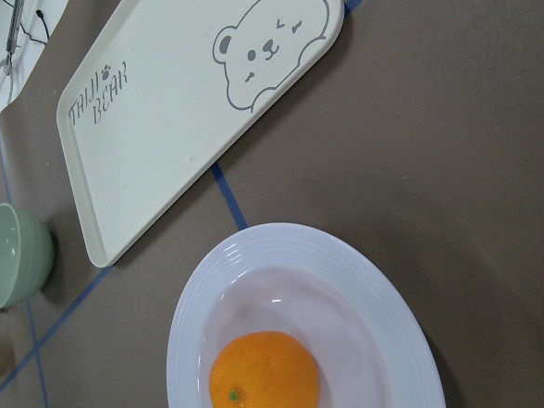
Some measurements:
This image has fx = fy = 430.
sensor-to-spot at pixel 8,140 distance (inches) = 28
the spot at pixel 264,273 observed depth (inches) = 12
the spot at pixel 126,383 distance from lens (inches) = 17
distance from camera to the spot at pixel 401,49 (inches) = 11
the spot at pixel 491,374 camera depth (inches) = 9
